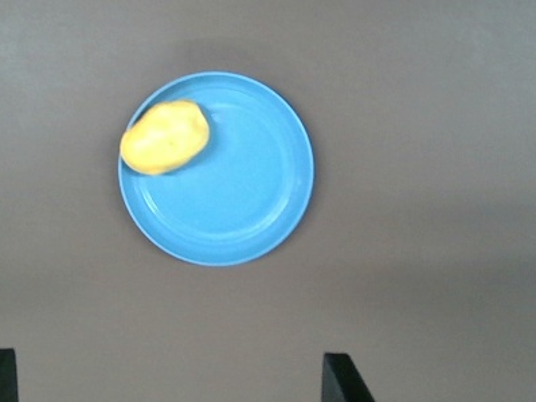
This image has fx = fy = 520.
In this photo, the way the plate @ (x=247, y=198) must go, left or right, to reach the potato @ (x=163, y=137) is left.
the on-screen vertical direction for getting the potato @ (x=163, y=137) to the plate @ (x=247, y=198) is down
